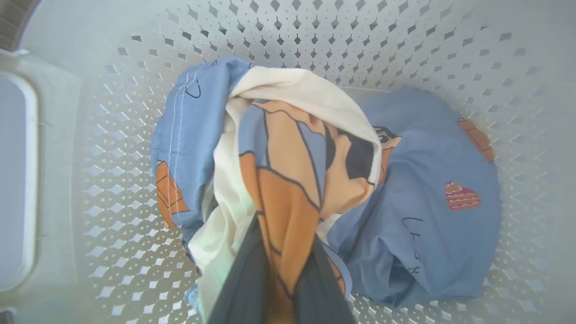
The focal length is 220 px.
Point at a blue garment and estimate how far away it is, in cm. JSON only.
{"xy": [412, 241], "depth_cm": 13.3}
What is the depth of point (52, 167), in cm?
12.3
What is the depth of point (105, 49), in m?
0.122
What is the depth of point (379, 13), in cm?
11.6
